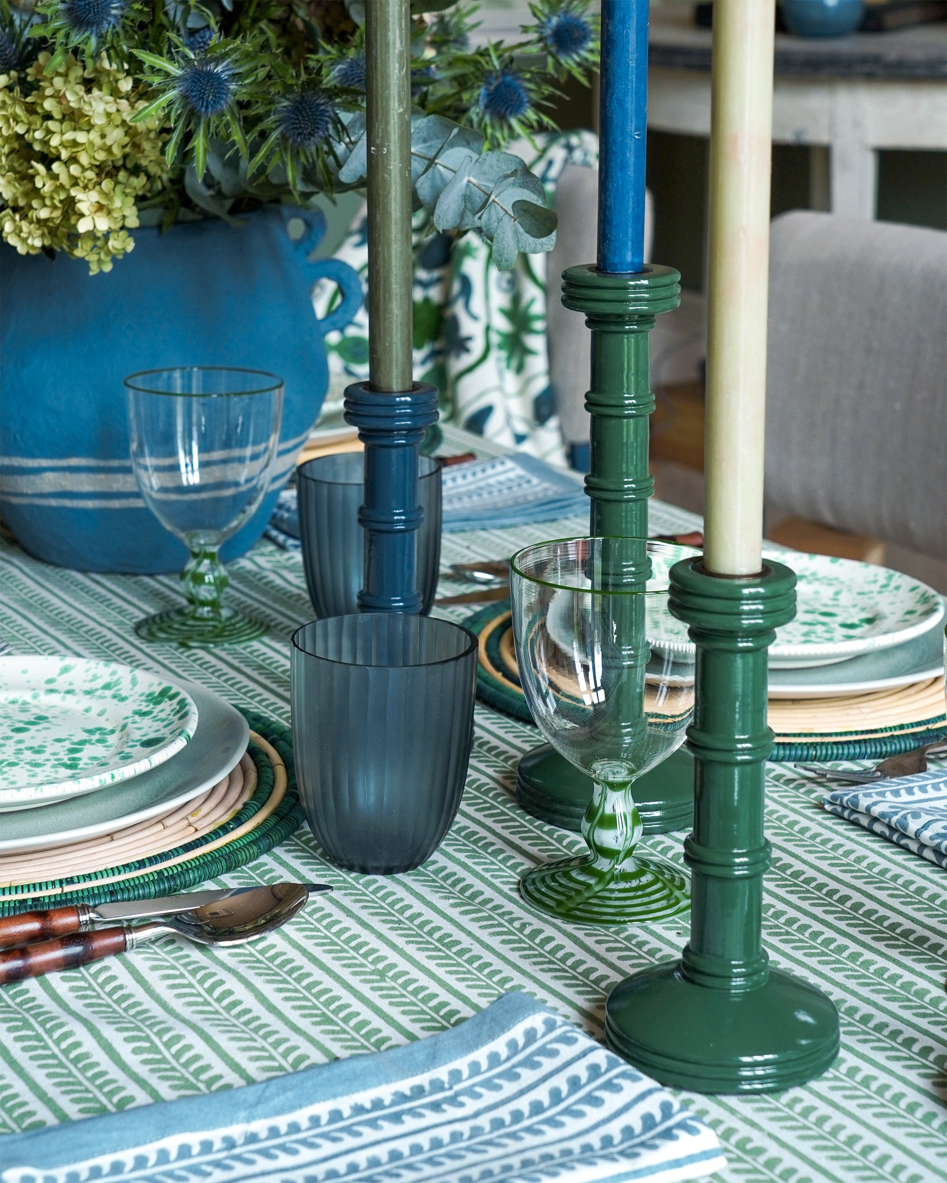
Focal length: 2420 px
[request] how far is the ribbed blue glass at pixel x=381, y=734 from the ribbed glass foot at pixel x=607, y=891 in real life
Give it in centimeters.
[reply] Approximately 11.8 centimeters.
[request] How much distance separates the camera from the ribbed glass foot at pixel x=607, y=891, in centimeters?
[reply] Approximately 103.0 centimeters.
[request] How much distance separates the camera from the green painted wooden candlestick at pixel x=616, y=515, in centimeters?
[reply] Approximately 108.5 centimeters.
